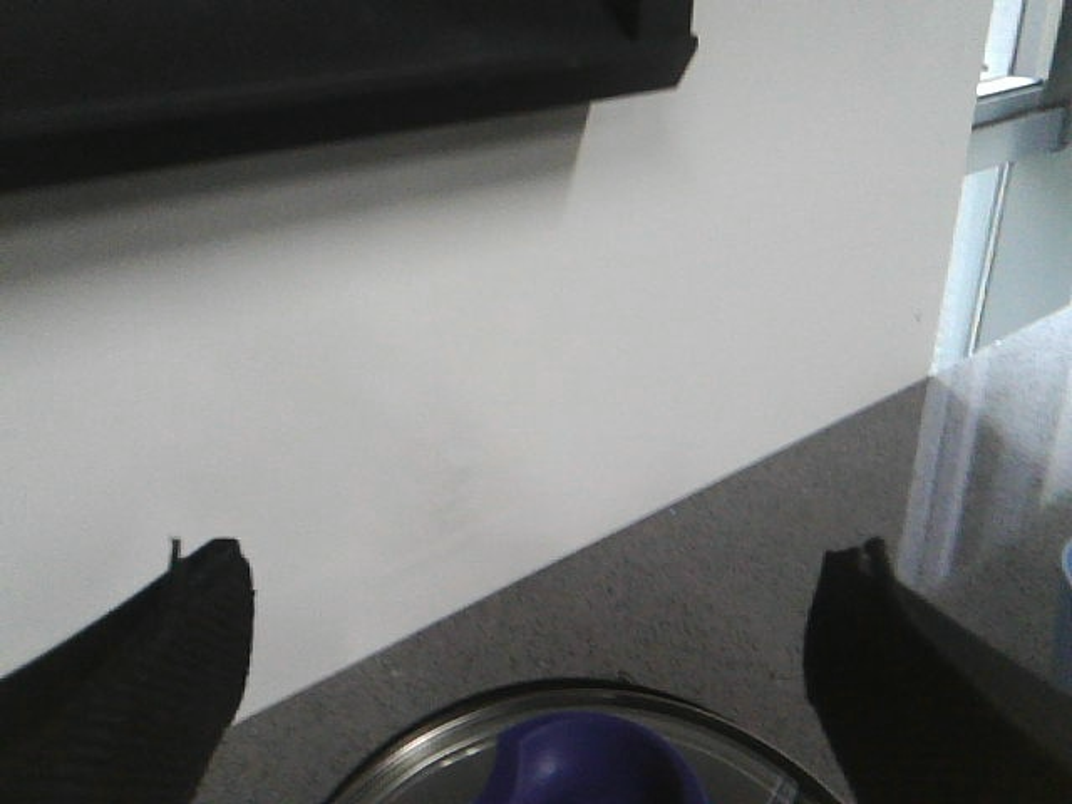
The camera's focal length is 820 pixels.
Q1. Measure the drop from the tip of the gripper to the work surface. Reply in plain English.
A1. The drop is 0.296 m.

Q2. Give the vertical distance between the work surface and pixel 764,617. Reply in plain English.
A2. It's 0.000 m up.

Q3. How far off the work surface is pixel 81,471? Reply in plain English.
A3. It's 0.170 m up.

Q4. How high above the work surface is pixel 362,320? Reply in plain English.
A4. Its height is 0.201 m.

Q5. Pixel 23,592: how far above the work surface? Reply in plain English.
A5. Its height is 0.122 m.

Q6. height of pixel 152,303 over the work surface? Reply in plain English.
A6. It's 0.235 m up.

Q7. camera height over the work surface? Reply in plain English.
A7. The camera is at 0.382 m.

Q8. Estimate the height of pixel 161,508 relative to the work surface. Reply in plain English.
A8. Its height is 0.138 m.

